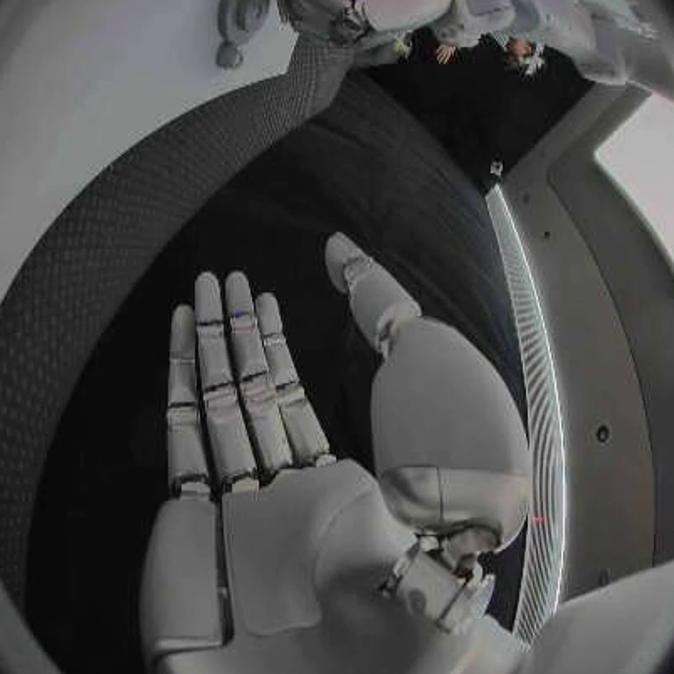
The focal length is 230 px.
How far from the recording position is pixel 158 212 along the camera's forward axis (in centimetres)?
18.9

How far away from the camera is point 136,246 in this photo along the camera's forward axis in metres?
0.176

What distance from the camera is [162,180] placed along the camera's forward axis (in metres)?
0.168

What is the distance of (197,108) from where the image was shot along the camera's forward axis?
0.506 ft

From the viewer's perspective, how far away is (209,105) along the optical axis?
16.6 centimetres

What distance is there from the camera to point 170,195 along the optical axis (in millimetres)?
195
